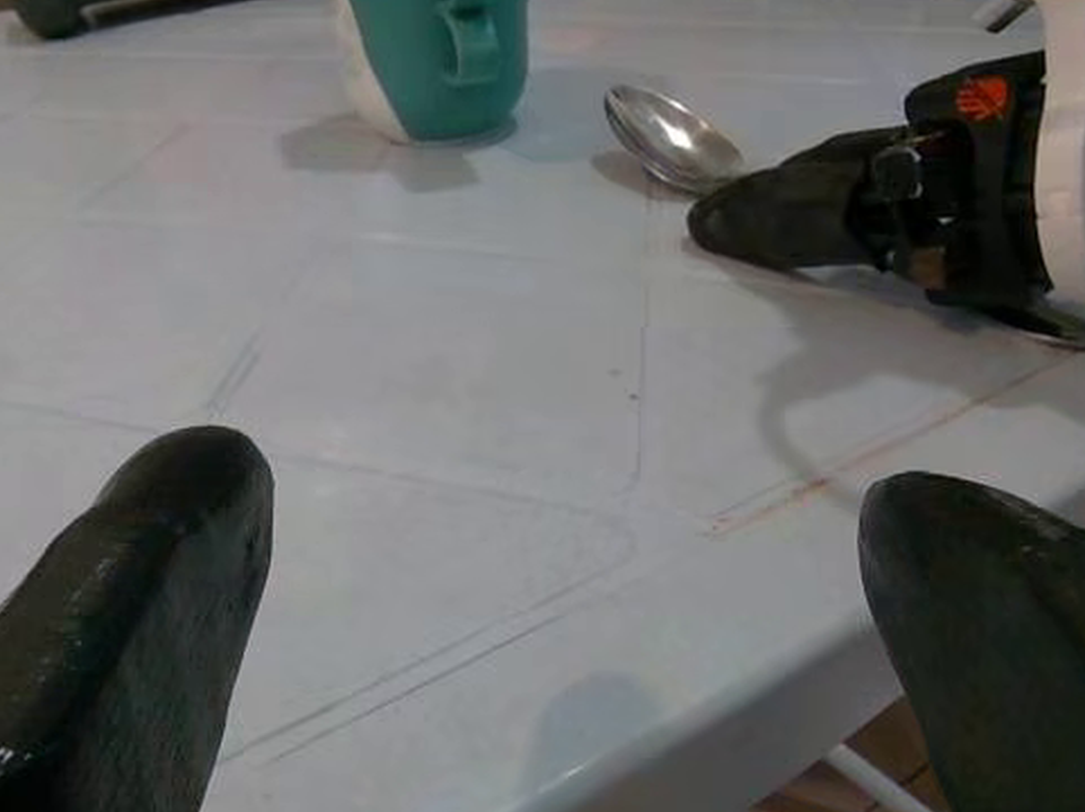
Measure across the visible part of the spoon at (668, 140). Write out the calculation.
Physical size ~ 2.5 cm
Edges: (647, 170), (689, 112)
Apparent size = sqrt((689 - 647)**2 + (170 - 112)**2) = 72 px
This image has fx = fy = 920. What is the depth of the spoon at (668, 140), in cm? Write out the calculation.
Distance = focal length * physical size / apparent size = 920 * 2.5 / 72 = 31.9 cm
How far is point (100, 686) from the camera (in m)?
0.061
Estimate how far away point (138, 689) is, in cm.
6.6
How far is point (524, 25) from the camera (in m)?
0.364
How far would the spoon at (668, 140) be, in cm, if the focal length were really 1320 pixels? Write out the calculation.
Distance = focal length * physical size / apparent size = 1320 * 2.5 / 72 = 45.8 cm
